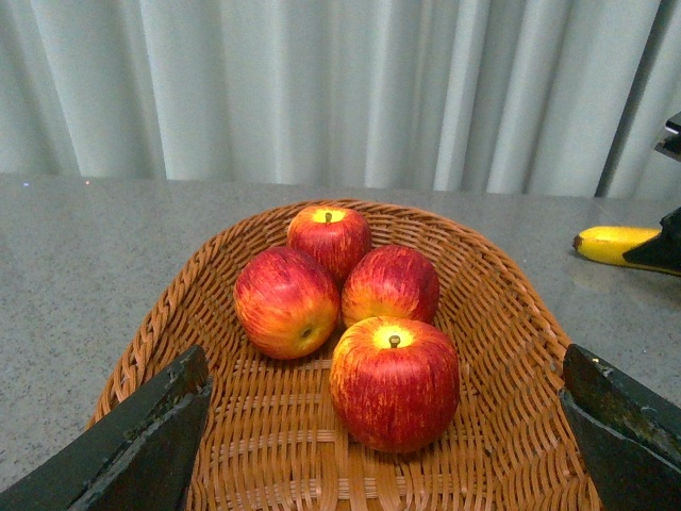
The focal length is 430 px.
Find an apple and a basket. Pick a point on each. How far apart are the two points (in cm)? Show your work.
Apple: at (287, 300), depth ≈ 26.2 cm
Basket: at (275, 451), depth ≈ 23.2 cm
Difference across the image ≈ 8.1 cm
Depth difference = 26.2 - 23.2 = 3.0 cm
Distance = √(difference across the image² + depth difference²) = √(8.1² + 3.0²) = 8.6 cm
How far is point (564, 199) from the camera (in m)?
0.609
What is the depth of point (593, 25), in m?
0.527
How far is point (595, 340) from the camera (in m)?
0.339
